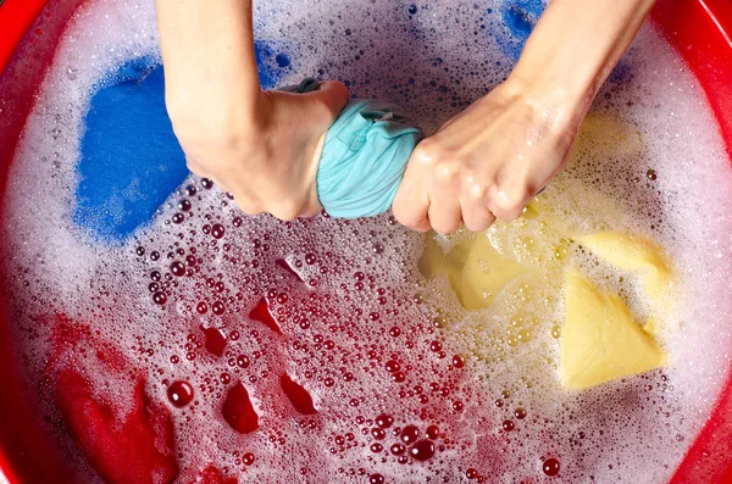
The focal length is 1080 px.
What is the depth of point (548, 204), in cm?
83.4
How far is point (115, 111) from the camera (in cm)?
82.4
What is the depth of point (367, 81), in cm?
85.3
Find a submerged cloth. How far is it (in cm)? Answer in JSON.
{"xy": [362, 156], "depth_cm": 67.0}
